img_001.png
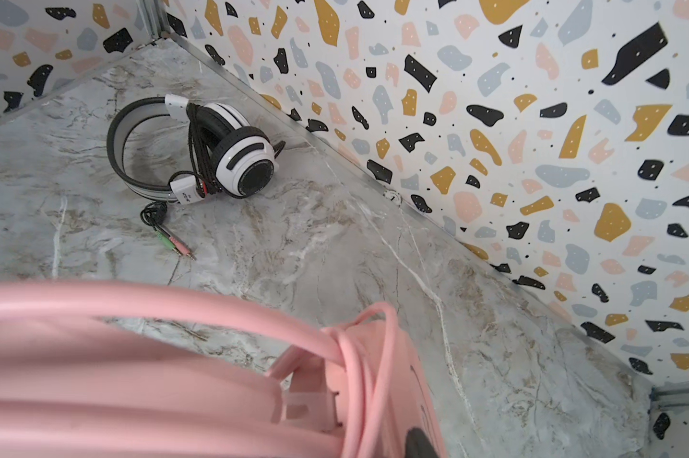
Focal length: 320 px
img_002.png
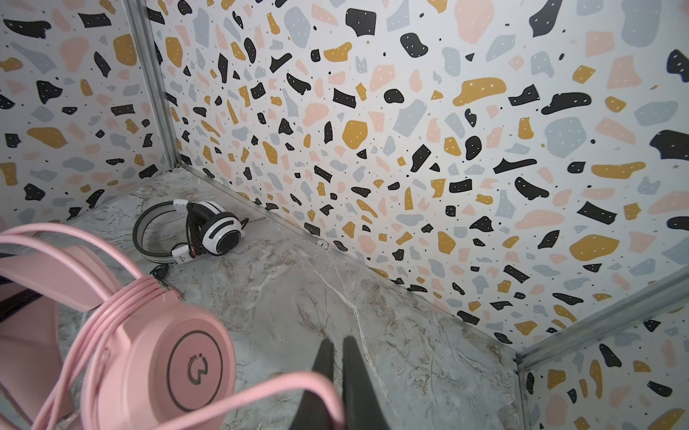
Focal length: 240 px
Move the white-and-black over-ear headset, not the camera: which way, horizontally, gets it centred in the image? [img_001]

Right.

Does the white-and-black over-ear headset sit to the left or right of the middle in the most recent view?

Left.

